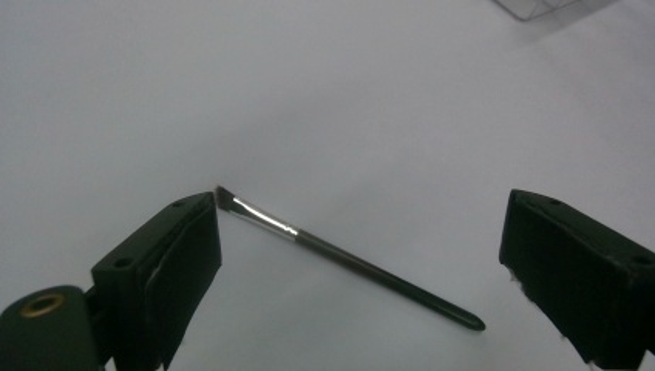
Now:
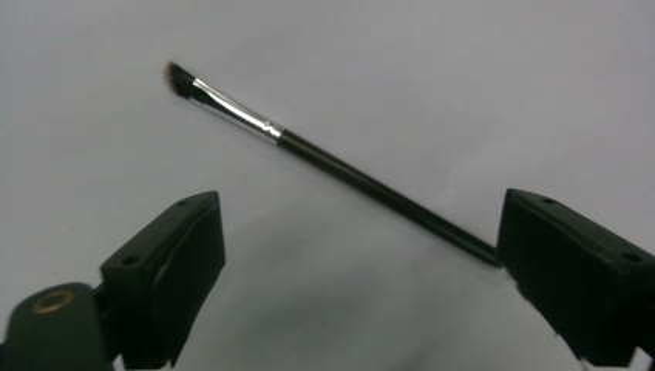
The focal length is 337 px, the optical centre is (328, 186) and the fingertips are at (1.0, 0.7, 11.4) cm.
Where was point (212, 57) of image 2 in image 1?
[246, 178]
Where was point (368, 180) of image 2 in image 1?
[366, 264]
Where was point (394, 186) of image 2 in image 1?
[388, 269]
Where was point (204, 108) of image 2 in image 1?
[240, 217]
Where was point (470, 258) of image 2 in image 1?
[455, 325]
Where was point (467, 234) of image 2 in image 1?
[451, 305]
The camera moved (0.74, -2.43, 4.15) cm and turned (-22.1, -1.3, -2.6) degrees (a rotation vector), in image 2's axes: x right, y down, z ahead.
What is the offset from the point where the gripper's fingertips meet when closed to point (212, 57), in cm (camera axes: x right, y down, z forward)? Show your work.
In image 1: (246, 178)
Lens distortion: small
With the camera's turn undone = (246, 178) rotated by (22.1, 1.3, 2.6) degrees = (251, 36)
Parallax in x = 251 - 212 = 39 px
Pixels from centre = 251 - 328 = -77 px
Depth = (focal length · move right - pixels from centre · move ahead) / parallax = (337 · 0.74 - (-77) · 4.15) / 39 = (249.38 - (-319.55)) / 39 = 568.93 / 39 = 14.6 cm
Right of the camera = (x - centre x) · depth / focal length = (212 - 328) · 14.6 / 337 = -5.0 cm
Down from the camera = (y - centre y) · depth / focal length = (57 - 186) · 14.6 / 337 = -5.6 cm
From the fingertips = (right, down, depth) - fingertips = (-5.0, -5.6, 14.6) - (1.0, 0.7, 11.4) = (-6.0, -6.3, 3.2) cm
Would closing now pinch that exact spot? no
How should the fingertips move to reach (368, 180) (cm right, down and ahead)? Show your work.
In image 1: (366, 264)
Lens distortion: small
With the camera's turn undone = (366, 264) rotated by (22.1, 1.3, 2.6) degrees = (373, 134)
Parallax in y = 134 - 180 = -46 px
Pixels from centre = 134 - 186 = -52 px
Depth = (focal length · move down - pixels from centre · move ahead) / parallax = (337 · (-2.43) - (-52) · 4.15) / (-46) = (-818.91 - (-215.8)) / (-46) = -603.11 / (-46) = 13.1 cm
Right of the camera = (x - centre x) · depth / focal length = (368 - 328) · 13.1 / 337 = 1.6 cm
Down from the camera = (y - centre y) · depth / focal length = (180 - 186) · 13.1 / 337 = -0.2 cm
From the fingertips = (right, down, depth) - fingertips = (1.6, -0.2, 13.1) - (1.0, 0.7, 11.4) = (0.6, -0.9, 1.7) cm
Would closing now pinch that exact spot? no
